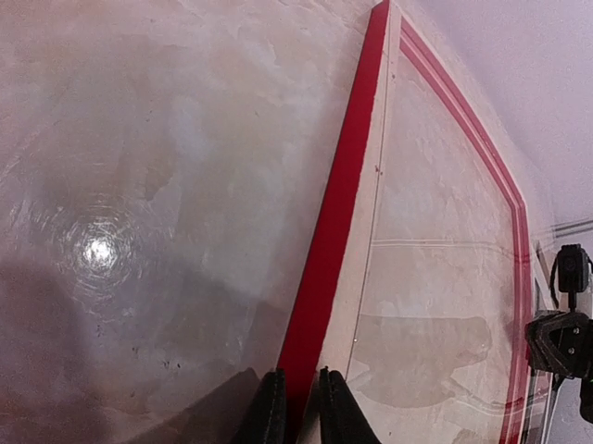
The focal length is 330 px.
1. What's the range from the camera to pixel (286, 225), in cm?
Its depth is about 12.6cm.
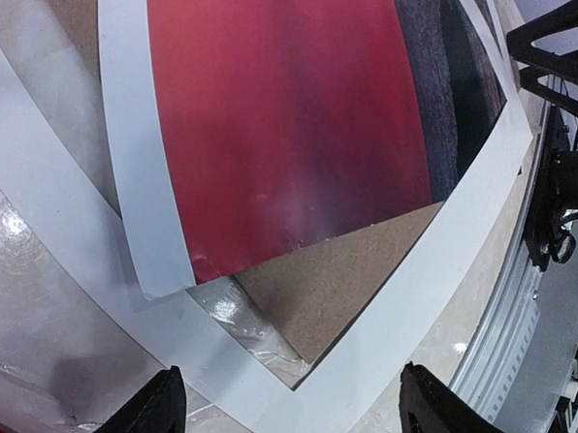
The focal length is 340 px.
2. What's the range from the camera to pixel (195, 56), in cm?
Its depth is about 10.6cm.
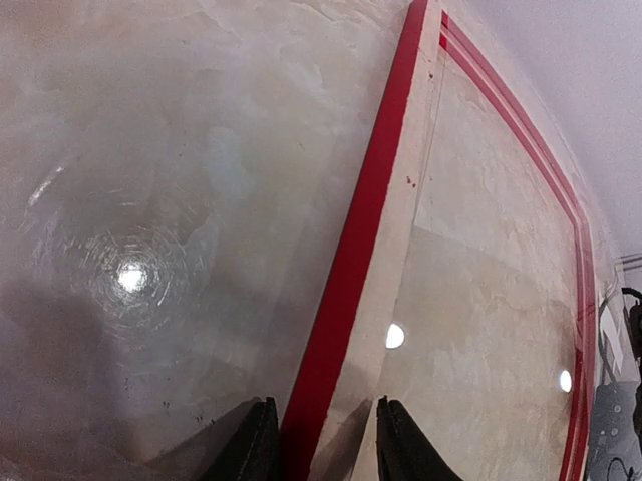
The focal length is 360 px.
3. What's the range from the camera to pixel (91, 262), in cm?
Its depth is about 7.9cm.
